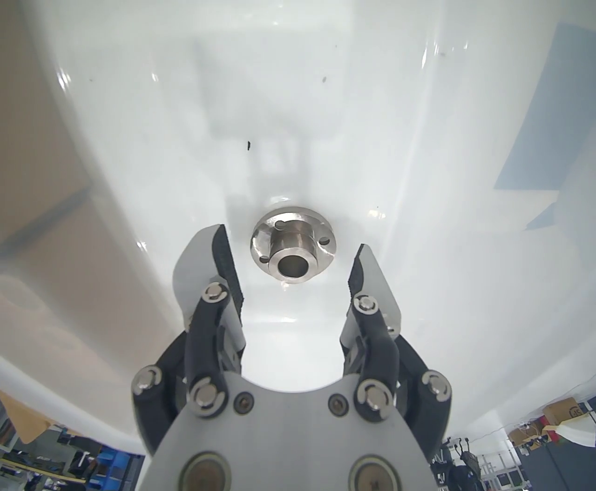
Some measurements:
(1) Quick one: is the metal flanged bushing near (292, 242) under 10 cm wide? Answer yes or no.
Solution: yes
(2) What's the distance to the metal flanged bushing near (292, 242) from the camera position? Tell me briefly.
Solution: Estimated at 12.6 cm.
